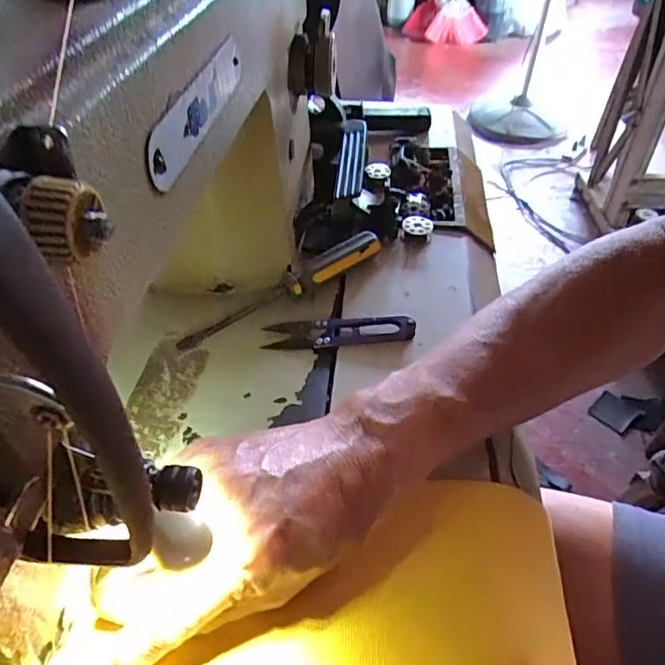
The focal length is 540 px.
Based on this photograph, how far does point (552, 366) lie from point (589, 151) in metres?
2.269

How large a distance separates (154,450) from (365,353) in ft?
0.470

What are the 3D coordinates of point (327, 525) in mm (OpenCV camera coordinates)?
(-2, 78, 220)

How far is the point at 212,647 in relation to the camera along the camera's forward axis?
0.753ft

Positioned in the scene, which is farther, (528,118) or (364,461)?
(528,118)

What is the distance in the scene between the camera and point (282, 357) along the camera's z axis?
359 mm

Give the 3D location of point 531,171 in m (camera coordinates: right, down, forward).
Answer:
(0.781, -0.634, 2.132)

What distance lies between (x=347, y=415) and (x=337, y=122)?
30.4 centimetres

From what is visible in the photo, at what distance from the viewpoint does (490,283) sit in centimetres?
41.3

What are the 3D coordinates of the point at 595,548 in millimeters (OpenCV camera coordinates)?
(208, 171, 428)

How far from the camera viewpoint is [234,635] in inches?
9.12

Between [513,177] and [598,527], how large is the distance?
1.851 m

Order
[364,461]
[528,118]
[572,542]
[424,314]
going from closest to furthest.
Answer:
[364,461]
[424,314]
[572,542]
[528,118]

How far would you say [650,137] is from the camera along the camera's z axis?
5.371 feet

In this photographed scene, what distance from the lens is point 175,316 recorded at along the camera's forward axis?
1.344ft

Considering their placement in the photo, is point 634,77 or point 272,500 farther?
point 634,77

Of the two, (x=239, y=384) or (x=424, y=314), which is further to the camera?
(x=424, y=314)

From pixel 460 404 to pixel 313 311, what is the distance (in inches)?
6.06

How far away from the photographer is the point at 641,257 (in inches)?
11.66

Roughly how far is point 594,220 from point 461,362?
6.277 ft

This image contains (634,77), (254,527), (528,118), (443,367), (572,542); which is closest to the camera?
(254,527)

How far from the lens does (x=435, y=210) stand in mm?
482

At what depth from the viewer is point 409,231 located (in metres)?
0.453
